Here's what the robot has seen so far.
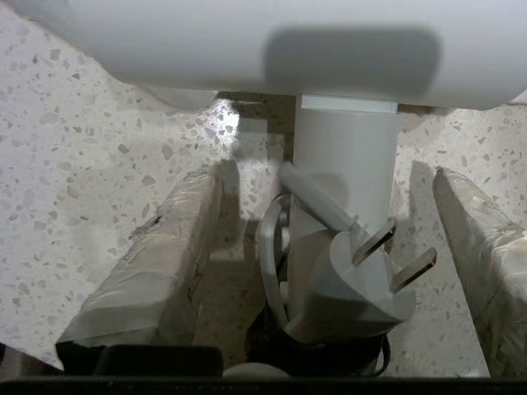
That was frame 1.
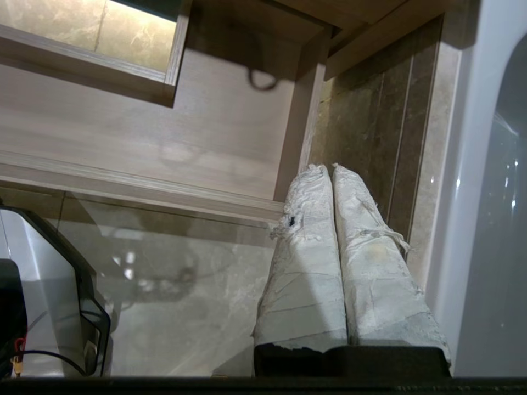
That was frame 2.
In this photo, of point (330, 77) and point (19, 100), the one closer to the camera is point (19, 100).
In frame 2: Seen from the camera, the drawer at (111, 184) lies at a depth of 606 mm.
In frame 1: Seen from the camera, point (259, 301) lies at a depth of 172 mm.
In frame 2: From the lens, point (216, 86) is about 763 mm away.
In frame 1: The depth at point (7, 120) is 165 mm.
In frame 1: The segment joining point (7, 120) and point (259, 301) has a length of 138 mm.
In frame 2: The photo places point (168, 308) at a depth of 1002 mm.
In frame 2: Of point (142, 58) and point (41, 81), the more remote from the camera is point (142, 58).
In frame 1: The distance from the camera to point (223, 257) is 171 mm.
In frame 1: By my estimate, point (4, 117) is 165 mm from the camera.
